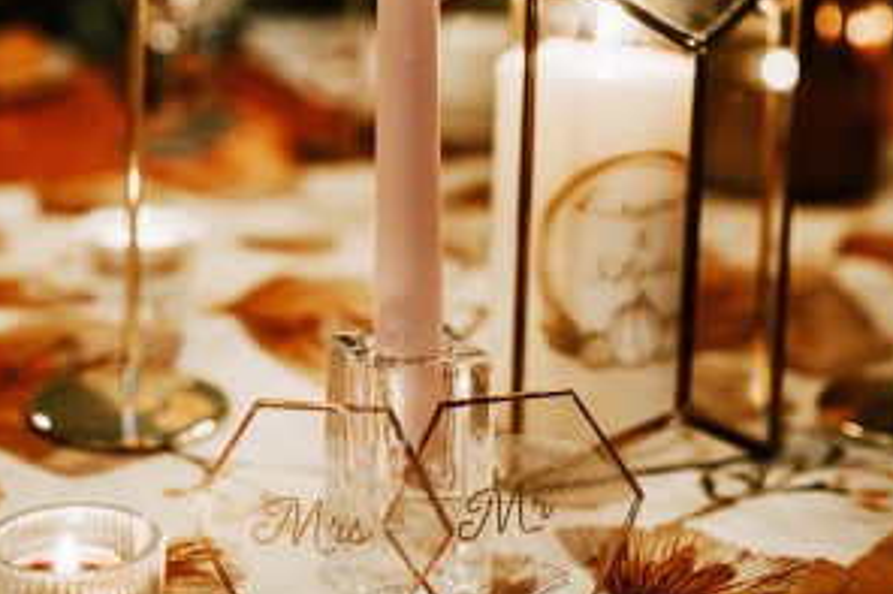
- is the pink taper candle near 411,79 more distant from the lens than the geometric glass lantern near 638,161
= no
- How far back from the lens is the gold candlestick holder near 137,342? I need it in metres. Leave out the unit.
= 1.000
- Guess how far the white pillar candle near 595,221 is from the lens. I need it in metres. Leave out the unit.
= 0.961
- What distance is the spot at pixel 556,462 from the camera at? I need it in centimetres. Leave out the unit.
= 86.0
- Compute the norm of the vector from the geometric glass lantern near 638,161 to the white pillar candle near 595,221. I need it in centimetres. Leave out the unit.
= 2.9
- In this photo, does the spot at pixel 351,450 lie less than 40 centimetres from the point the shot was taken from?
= no
